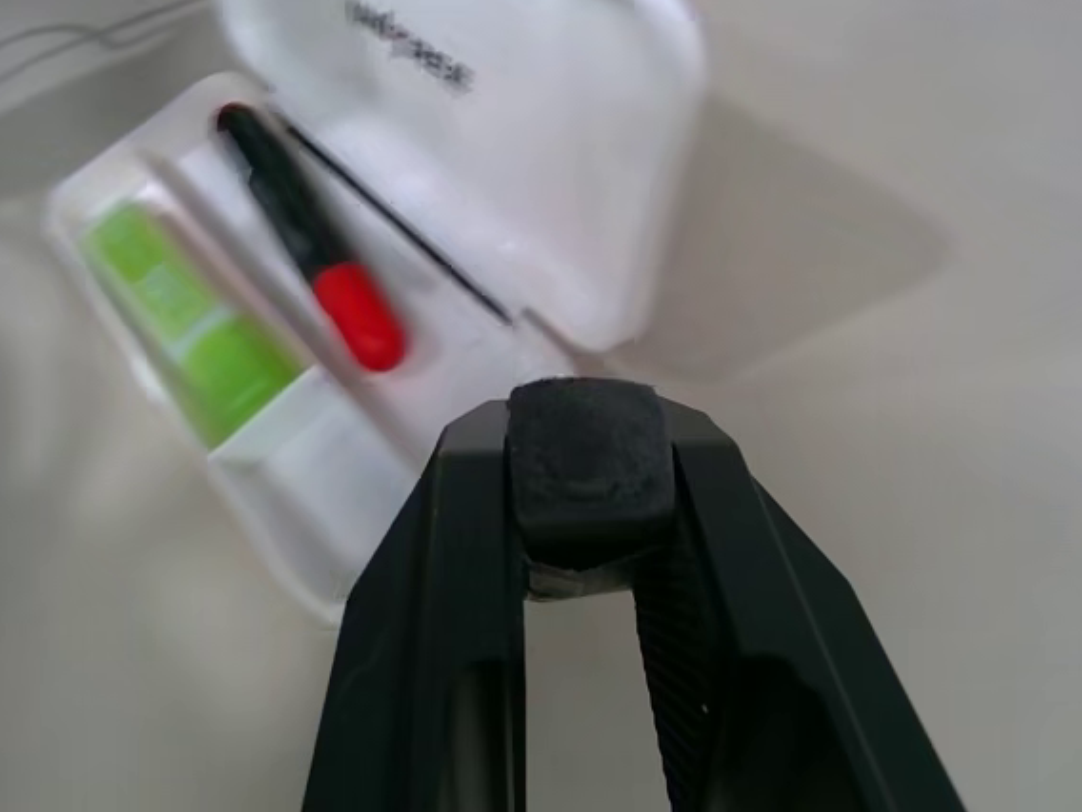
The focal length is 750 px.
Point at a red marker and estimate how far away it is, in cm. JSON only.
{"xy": [349, 298], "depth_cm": 20.0}
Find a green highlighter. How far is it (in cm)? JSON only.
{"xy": [227, 366], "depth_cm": 19.7}
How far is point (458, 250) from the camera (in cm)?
20.9
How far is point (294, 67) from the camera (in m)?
0.238
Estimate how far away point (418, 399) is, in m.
0.197
